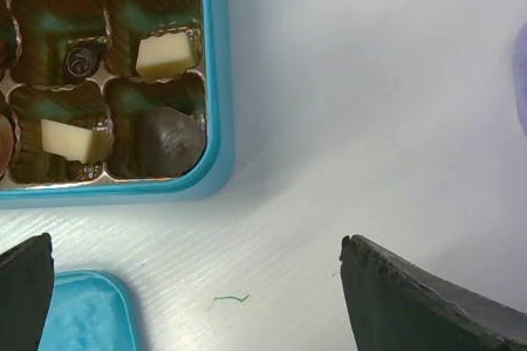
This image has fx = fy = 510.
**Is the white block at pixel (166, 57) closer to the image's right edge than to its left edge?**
no

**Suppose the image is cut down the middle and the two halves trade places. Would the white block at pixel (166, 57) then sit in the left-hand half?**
no

